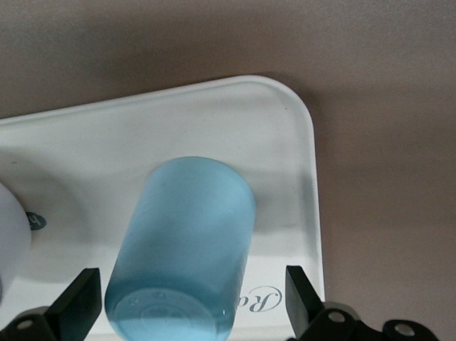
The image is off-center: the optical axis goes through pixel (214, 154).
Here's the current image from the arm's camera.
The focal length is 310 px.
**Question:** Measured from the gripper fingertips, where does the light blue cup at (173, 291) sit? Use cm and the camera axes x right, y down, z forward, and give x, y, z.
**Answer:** (-0.5, -1.1, -4.7)

